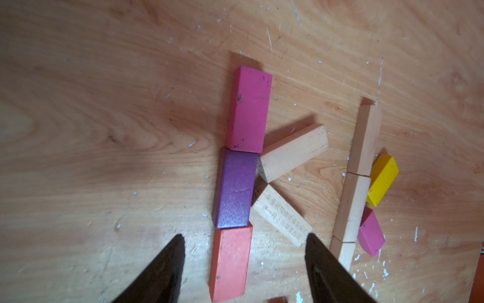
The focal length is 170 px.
If this scene were split into depth-ordered layers for compositing, would the layer for the yellow block at column 382, row 181 sit above the layer for the red block at column 231, row 262? No
Suppose the yellow block at column 382, row 181 was the goal and the gripper had been traveling to the right as the camera sees it. Has it stopped short or overshot? Stopped short
From this camera angle, which side of the purple block at column 236, row 188 should you avoid searching to find the yellow block at column 382, row 181: right or left? Left
